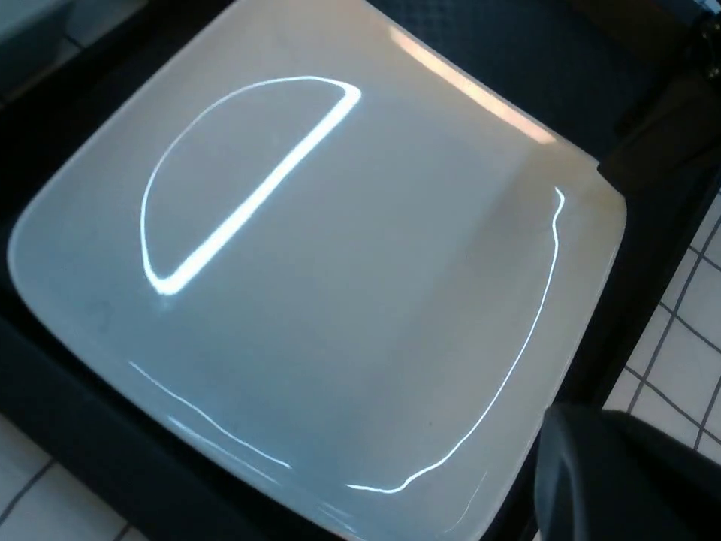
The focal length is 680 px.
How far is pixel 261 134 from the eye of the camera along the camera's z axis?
1.106 ft

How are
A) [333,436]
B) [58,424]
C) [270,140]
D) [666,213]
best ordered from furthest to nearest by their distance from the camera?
[666,213] > [270,140] > [333,436] > [58,424]

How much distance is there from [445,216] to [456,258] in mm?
24

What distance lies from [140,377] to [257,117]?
0.14 m

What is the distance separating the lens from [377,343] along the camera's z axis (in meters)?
0.31

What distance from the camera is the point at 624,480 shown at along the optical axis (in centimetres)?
9.1

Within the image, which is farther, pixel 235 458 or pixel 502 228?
pixel 502 228

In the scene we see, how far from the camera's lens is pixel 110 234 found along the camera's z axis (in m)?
0.29

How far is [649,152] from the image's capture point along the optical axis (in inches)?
13.16

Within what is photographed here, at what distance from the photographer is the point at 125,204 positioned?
0.30 meters

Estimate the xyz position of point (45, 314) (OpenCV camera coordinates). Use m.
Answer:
(-0.126, 0.018, 0.269)

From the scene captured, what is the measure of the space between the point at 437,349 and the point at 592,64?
21.9cm

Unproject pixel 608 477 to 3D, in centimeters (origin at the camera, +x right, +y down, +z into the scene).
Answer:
(3.3, 2.8, 9.2)

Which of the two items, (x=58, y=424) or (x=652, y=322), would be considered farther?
(x=652, y=322)

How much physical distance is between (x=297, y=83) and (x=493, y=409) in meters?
0.19

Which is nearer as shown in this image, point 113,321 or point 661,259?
point 113,321

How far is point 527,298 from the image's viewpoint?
343 mm

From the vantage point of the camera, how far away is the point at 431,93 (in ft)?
1.23

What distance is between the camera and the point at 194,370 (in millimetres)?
284

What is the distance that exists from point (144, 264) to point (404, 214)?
0.423 ft

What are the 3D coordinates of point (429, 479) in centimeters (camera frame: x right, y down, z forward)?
(3.0, 9.0, 29.3)

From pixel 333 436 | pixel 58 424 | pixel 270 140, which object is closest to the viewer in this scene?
pixel 58 424
